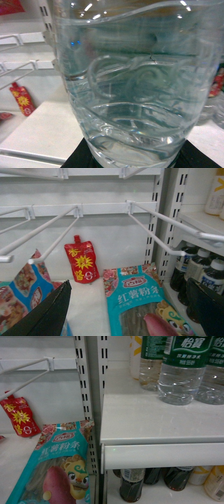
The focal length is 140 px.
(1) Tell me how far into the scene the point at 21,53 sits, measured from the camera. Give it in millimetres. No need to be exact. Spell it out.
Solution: five hundred twenty-five millimetres
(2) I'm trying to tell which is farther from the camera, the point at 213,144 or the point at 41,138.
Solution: the point at 41,138
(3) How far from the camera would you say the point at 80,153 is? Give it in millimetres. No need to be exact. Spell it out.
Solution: sixty-six millimetres
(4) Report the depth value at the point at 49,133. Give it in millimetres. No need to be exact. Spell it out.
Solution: two hundred sixty-nine millimetres
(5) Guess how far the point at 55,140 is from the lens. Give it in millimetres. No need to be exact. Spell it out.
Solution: two hundred fifty-three millimetres
